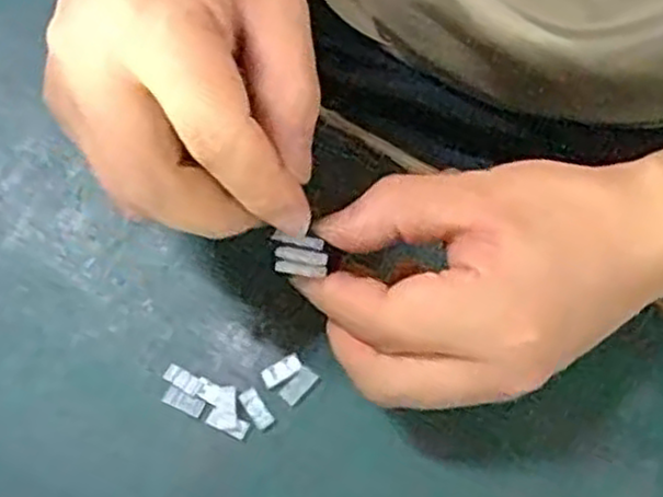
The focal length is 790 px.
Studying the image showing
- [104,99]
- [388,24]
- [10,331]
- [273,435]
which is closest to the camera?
[104,99]

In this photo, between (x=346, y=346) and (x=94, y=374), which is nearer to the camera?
(x=346, y=346)

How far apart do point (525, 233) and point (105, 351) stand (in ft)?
0.586

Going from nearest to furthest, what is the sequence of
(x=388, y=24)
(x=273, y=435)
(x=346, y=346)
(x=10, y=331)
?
(x=346, y=346) < (x=273, y=435) < (x=10, y=331) < (x=388, y=24)

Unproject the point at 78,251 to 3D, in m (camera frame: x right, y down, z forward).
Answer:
(-0.105, 0.001, 0.347)

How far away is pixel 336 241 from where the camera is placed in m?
0.271

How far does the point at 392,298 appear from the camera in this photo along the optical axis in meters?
0.255

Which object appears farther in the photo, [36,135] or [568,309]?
[36,135]

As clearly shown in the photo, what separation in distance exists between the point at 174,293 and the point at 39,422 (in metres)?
0.070

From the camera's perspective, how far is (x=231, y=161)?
241 millimetres

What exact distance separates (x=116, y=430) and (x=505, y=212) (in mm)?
173

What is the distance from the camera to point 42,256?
13.68 inches

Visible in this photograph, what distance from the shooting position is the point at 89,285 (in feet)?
1.116

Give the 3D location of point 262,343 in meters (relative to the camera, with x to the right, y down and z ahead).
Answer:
(-0.027, 0.038, 0.321)

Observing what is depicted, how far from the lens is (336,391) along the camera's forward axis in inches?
12.29

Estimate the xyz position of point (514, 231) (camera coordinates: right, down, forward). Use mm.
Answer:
(59, -5, 250)

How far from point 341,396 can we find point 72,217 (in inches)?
5.51

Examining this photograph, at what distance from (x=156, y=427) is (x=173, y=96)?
0.462 ft

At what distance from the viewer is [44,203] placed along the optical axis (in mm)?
356

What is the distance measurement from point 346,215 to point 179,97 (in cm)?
7.0

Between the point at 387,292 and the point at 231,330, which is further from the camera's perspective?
the point at 231,330

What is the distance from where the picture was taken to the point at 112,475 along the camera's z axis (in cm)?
31.1

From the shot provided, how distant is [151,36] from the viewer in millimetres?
228
